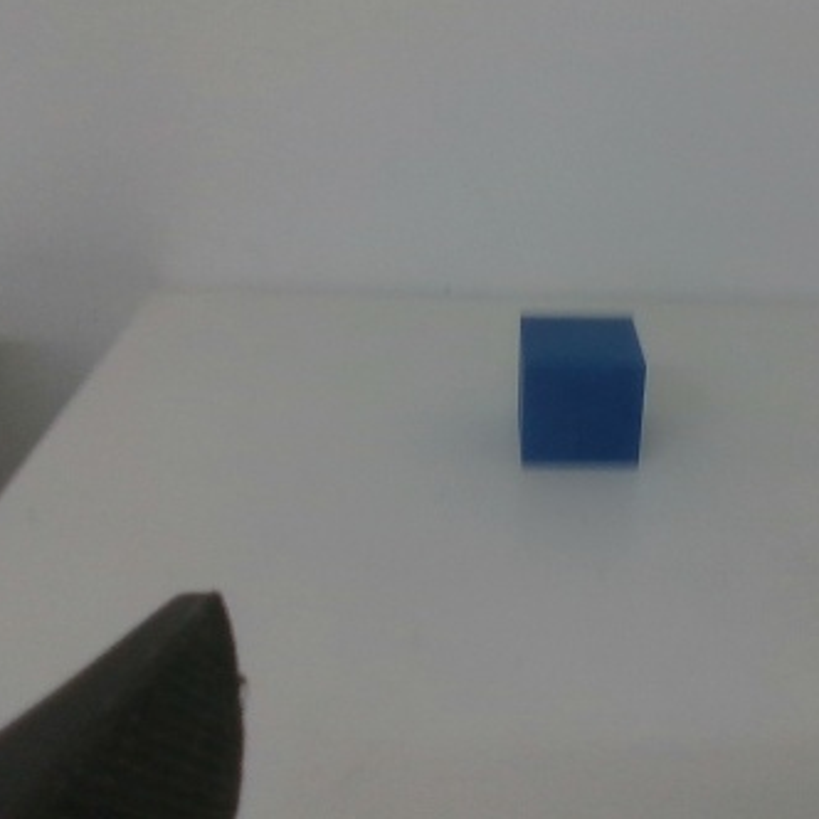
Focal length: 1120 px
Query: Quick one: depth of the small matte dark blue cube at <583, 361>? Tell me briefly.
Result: The camera is 46.7cm from the small matte dark blue cube at <583, 361>.
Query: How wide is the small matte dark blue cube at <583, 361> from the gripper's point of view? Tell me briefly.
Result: Roughly 5.1cm.
